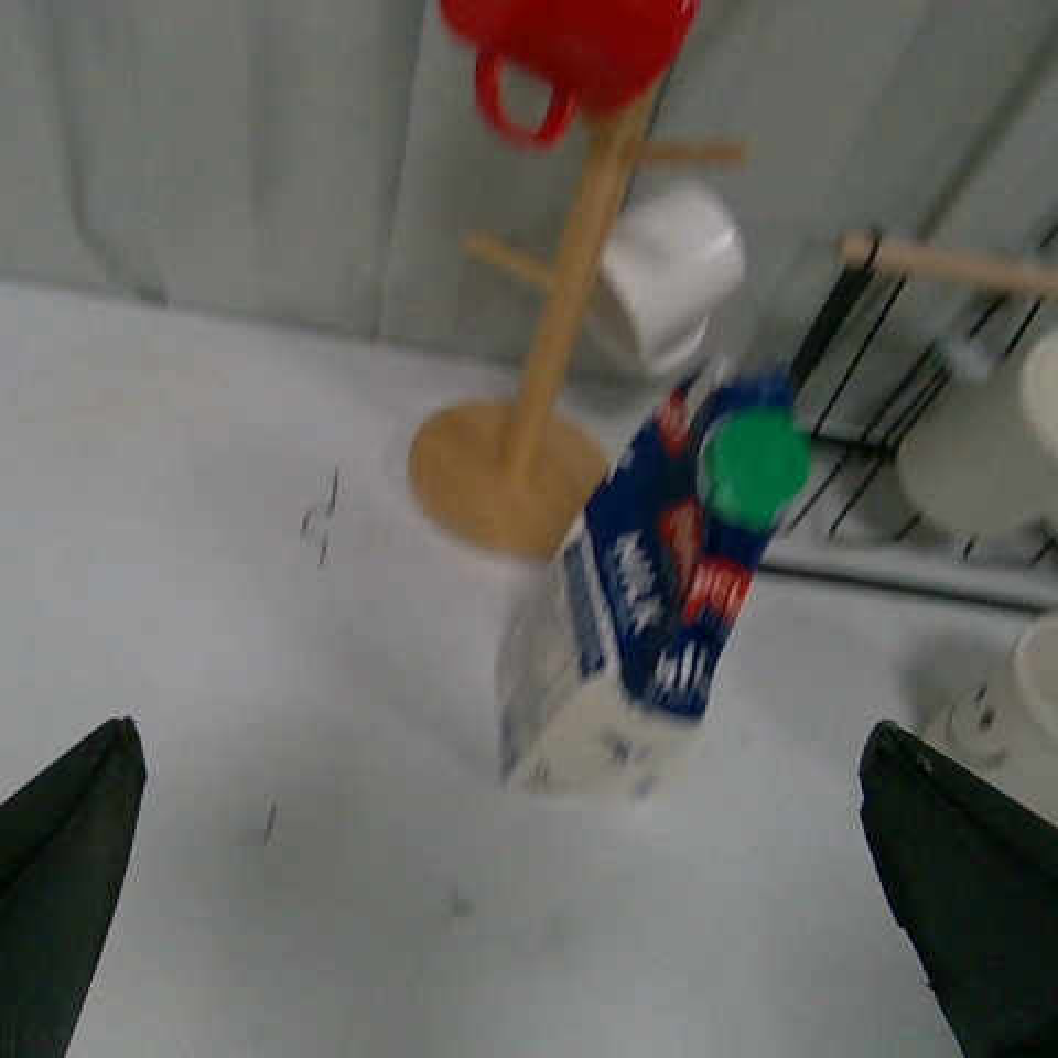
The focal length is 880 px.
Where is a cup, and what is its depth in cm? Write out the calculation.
Location: (1010, 452)
Edges: (991, 379), (1057, 511)
Size in pixels = √((1057 - 991)² + (511 - 379)²) = 148 px
Physical size ≈ 7.2 cm
Depth = focal length × physical size / size in pixels = 880 × 7.2 / 148 = 42.8 cm
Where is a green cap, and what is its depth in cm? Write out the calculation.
Location: (754, 457)
Edges: (719, 512), (790, 416)
Size in pixels = √((790 - 719)² + (512 - 416)²) = 119 px
Physical size ≈ 3.6 cm
Depth = focal length × physical size / size in pixels = 880 × 3.6 / 119 = 26.6 cm
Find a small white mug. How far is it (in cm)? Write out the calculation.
Location: (673, 263)
Edges: (615, 359), (713, 194)
Size in pixels = √((713 - 615)² + (359 - 194)²) = 192 px
Physical size ≈ 9.1 cm
Depth = focal length × physical size / size in pixels = 880 × 9.1 / 192 = 41.7 cm
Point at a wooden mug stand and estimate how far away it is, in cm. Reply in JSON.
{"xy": [505, 472], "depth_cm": 51.1}
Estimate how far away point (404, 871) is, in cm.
36.9
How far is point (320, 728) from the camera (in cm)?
40.9
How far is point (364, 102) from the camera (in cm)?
45.6
